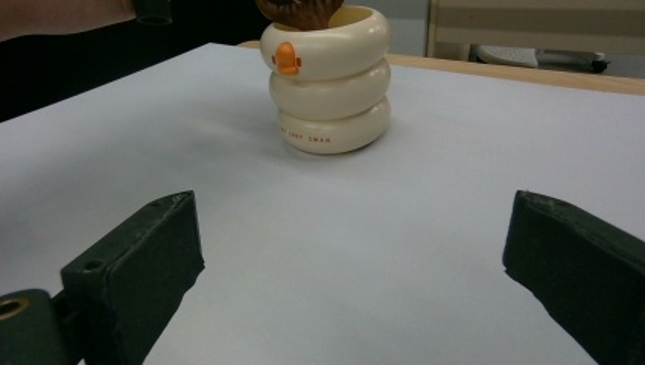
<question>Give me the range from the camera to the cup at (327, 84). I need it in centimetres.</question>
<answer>24.5 cm</answer>
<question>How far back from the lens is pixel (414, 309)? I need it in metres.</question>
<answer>0.166 m</answer>
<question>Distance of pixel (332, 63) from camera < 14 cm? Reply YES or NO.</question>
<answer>NO</answer>
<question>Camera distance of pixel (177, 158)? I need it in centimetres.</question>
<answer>31.1 cm</answer>
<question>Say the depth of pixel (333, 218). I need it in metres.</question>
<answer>0.224 m</answer>
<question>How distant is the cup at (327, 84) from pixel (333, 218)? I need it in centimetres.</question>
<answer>9.9 cm</answer>
